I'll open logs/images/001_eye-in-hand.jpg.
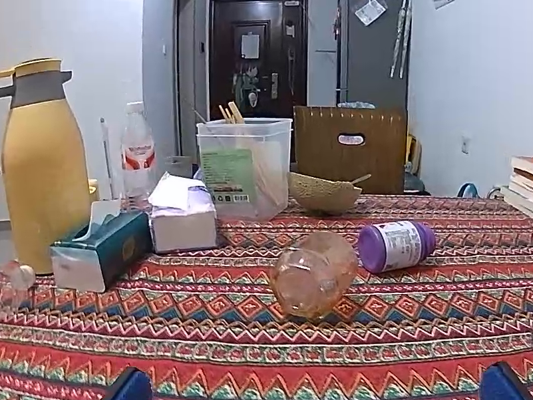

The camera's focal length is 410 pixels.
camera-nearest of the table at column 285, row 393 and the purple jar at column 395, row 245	The table
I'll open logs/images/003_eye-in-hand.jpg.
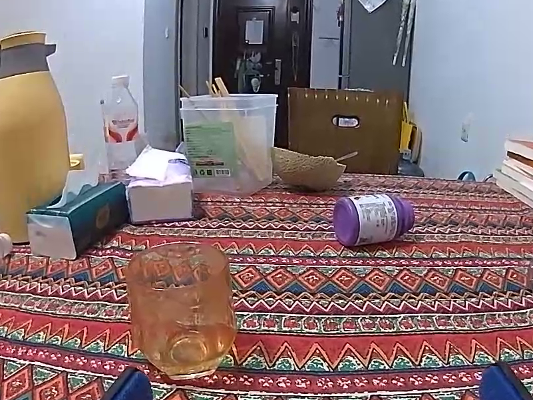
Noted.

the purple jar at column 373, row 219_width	65 millimetres
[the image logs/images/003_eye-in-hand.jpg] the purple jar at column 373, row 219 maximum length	110 millimetres
